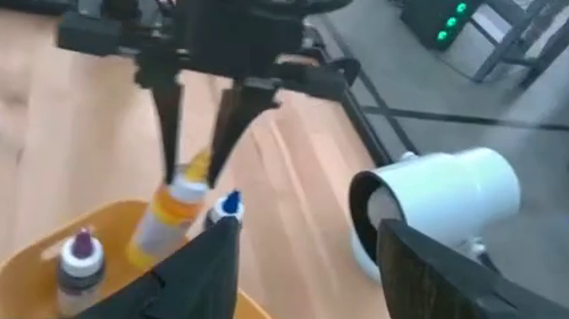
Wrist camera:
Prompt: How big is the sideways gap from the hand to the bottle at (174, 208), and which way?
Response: left 7.7cm

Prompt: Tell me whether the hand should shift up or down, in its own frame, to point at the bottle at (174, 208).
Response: down

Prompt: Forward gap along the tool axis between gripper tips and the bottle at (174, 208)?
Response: approximately 18.0cm

